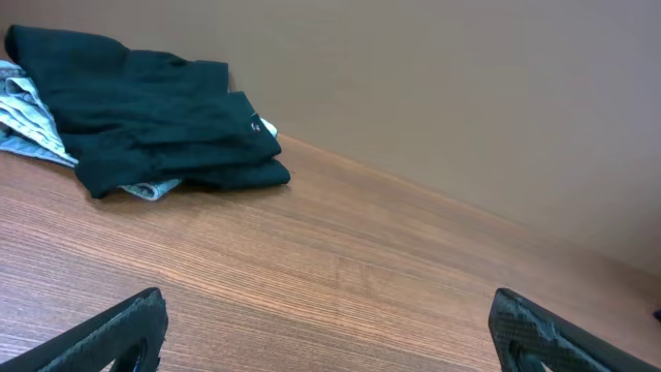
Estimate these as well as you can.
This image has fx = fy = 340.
### What's the forward offset of the pale grey-blue cloth at (30, 130) from the fingertips along the tool axis in centimeters?
23.3

### How far does the pale grey-blue cloth at (30, 130) sit to either side of the jaws in centimeters? Positive means right.
-28.4

### Should you shift left or right to be lined up with the folded black garment at (145, 114)?
left

